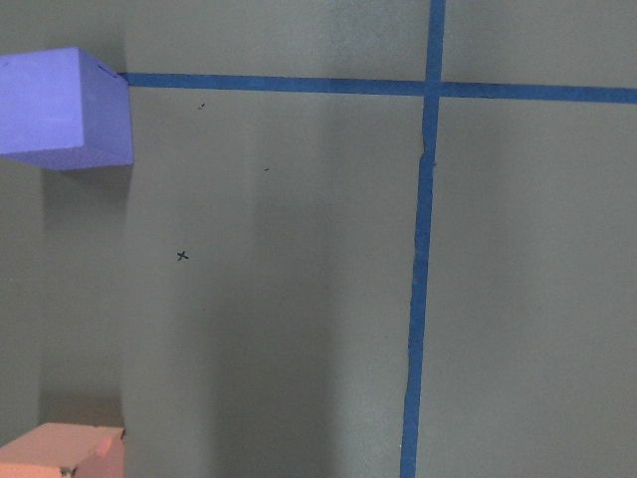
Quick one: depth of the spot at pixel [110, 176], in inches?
That's 13.0 inches.

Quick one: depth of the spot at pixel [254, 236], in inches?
That's 12.7 inches.

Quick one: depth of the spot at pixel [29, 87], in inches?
That's 10.7 inches.

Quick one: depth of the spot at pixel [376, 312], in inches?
That's 12.4 inches.

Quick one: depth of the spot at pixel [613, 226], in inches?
That's 12.0 inches.

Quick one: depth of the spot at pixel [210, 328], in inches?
That's 12.7 inches.

